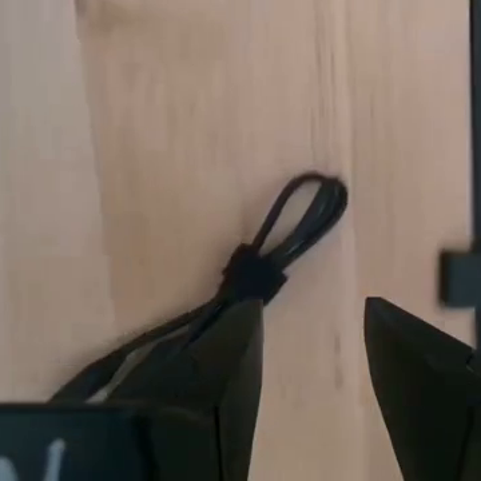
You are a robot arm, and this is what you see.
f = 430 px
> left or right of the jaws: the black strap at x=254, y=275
left
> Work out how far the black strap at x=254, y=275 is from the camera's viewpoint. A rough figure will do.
16 centimeters
